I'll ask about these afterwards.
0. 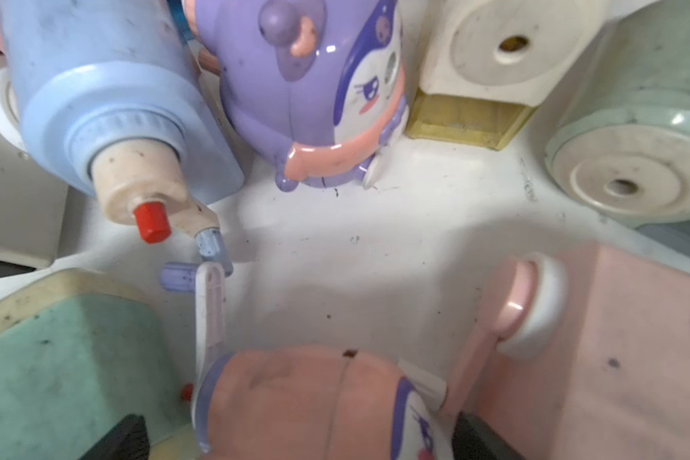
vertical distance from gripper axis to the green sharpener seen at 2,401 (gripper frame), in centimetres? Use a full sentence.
In tool coordinates, the vertical delta from the gripper's pointing axis to the green sharpener seen at 2,401 is 0.4 centimetres up.
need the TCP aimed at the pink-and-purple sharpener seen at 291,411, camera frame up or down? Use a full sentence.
Aiming the end effector at the pink-and-purple sharpener seen at 291,411 requires, in the camera image, a move up.
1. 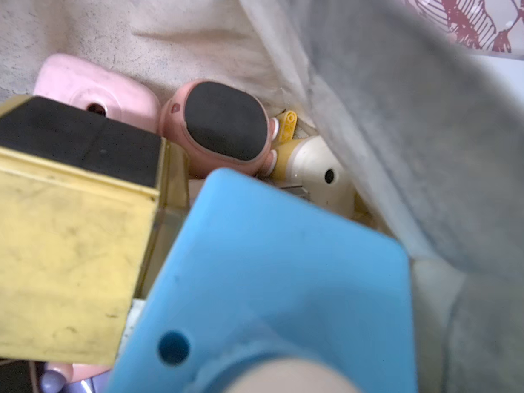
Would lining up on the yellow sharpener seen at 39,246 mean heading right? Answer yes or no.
no
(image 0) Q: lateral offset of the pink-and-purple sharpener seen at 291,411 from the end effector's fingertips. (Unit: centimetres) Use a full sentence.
Taken left-right from the claw, the pink-and-purple sharpener seen at 291,411 is located 0.3 centimetres left.
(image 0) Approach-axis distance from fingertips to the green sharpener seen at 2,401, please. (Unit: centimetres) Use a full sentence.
Looking down the gripper's axis, the fingertips are behind the green sharpener seen at 2,401 by 0.6 centimetres.
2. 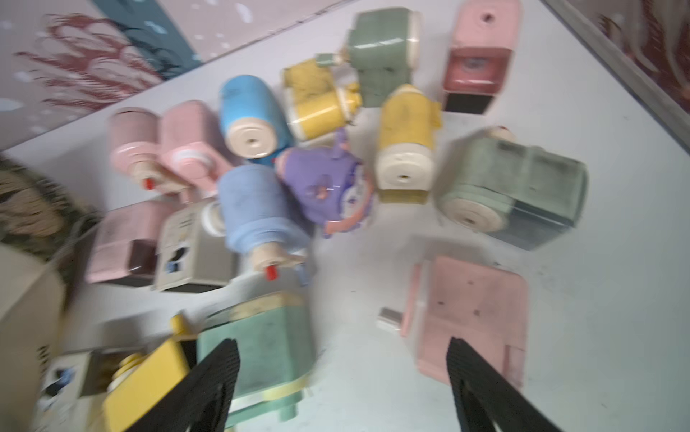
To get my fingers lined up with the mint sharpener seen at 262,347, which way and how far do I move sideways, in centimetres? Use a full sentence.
The off-center distance of the mint sharpener seen at 262,347 from the gripper centerline is 6.3 centimetres left.
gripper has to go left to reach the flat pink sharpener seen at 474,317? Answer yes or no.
no
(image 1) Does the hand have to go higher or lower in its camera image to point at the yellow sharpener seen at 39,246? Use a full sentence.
Pointing the TCP at the yellow sharpener seen at 39,246 means moving it in the image up.
